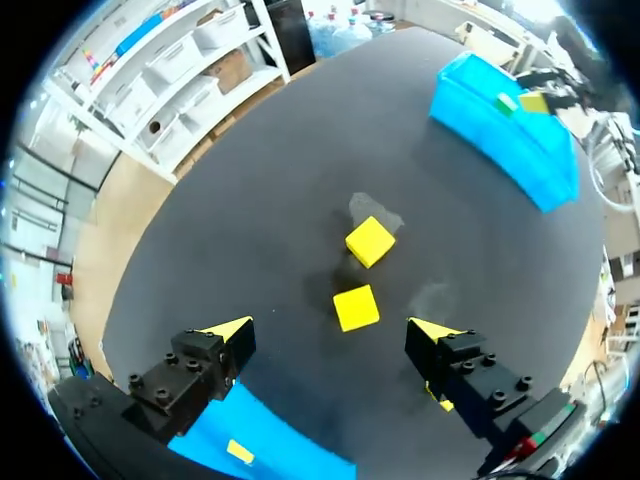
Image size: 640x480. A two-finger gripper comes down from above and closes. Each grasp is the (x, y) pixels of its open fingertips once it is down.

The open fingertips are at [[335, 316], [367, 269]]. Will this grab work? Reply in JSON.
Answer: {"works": false, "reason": "blocked"}

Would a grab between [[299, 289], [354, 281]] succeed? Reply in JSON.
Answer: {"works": false, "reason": "finger_hits_object"}

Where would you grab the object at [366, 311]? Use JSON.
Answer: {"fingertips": [[327, 314], [383, 297]]}

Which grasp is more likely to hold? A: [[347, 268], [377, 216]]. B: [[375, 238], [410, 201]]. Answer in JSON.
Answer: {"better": "A", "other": "finger_hits_object"}

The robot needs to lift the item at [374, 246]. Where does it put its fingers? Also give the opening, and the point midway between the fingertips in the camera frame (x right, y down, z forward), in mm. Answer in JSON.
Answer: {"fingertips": [[347, 265], [388, 227]], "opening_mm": 53, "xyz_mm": [36, 1, 192]}

